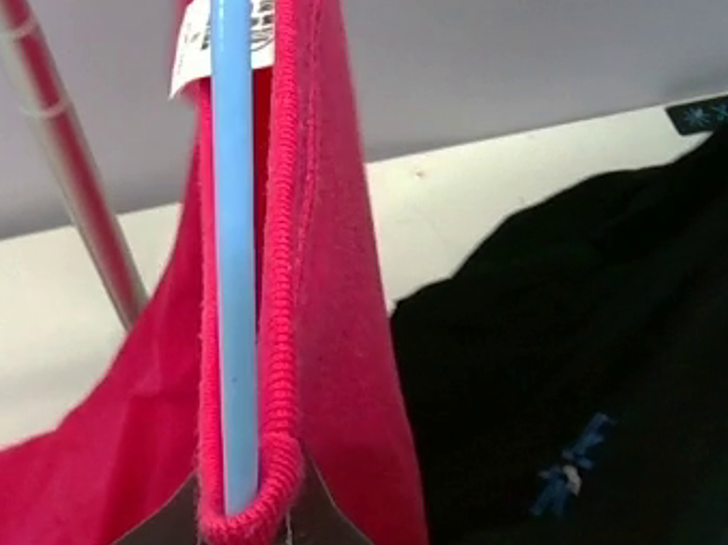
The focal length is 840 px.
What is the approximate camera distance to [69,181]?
41.8 centimetres

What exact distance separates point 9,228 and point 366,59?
31.7 cm

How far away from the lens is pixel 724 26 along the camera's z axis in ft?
2.264

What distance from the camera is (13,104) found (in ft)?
1.926

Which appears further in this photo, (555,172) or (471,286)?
(555,172)

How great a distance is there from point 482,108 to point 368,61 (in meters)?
0.113

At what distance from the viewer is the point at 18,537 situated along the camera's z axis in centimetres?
49.8

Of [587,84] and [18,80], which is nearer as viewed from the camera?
[18,80]

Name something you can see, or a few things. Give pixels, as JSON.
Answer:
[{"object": "light-blue wire hanger", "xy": [235, 159]}]

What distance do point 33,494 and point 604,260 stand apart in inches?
15.14

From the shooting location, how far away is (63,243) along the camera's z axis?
2.163ft

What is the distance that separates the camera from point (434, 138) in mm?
707

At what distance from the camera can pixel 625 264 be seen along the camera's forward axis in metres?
0.494

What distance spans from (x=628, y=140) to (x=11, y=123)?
476 mm

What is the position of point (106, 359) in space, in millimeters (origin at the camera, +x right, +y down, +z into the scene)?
(-187, 63, 597)

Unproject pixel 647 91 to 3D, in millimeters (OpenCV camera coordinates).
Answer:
(230, -146, 725)

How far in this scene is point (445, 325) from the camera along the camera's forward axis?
53.5 centimetres

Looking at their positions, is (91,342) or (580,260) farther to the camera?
(91,342)
